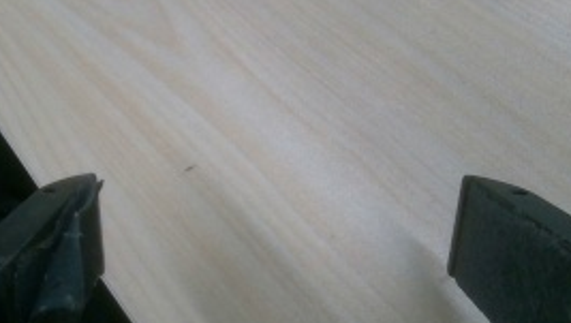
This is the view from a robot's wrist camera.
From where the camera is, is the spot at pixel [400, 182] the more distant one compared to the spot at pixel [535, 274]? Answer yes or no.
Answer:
yes
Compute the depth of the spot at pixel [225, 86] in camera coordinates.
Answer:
14.5 cm
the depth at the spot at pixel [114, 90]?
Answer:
14.7 cm
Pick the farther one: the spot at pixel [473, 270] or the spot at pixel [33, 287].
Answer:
the spot at pixel [473, 270]
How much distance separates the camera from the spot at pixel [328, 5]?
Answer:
15.4 cm
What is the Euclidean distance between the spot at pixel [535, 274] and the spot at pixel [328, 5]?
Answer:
10.6 cm
